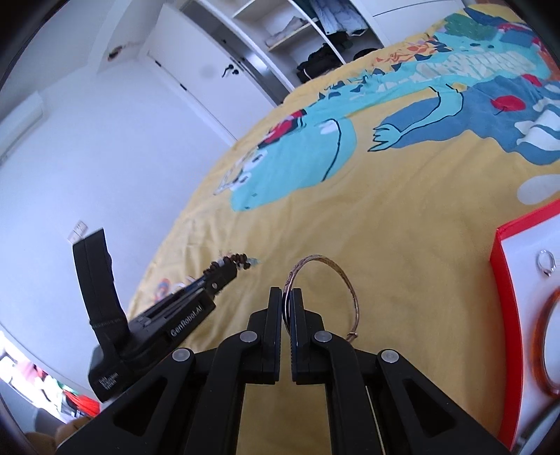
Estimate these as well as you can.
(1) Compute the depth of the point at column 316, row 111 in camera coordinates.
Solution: 19.9 inches
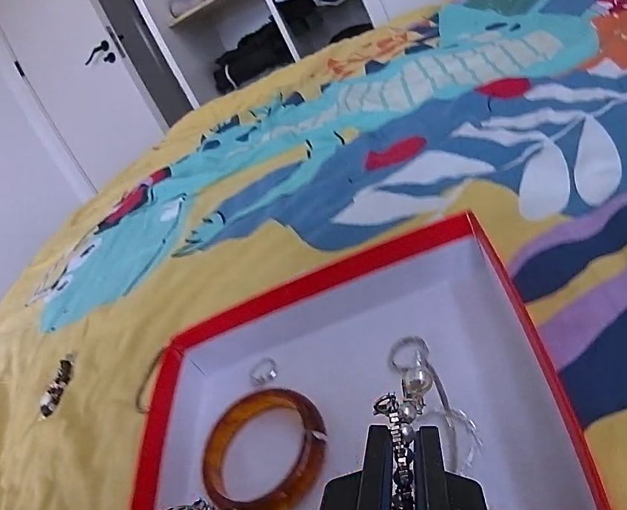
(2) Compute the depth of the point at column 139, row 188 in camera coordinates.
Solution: 32.9 inches
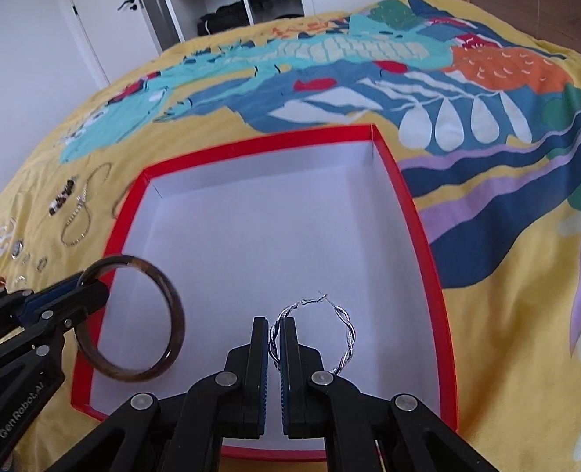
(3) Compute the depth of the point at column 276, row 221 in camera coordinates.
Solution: 7.9 inches
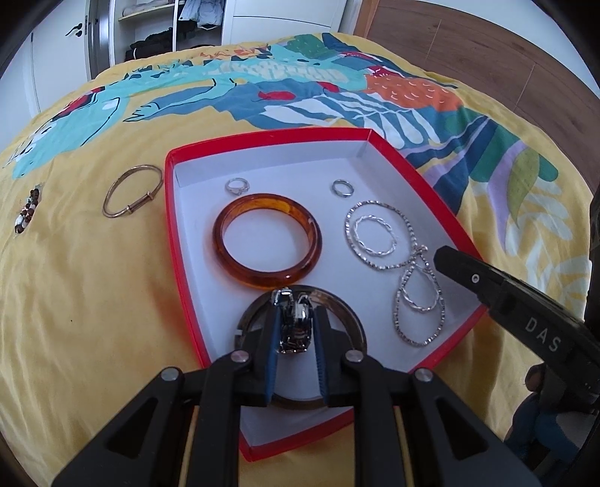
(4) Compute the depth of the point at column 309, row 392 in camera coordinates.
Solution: 4.4 inches
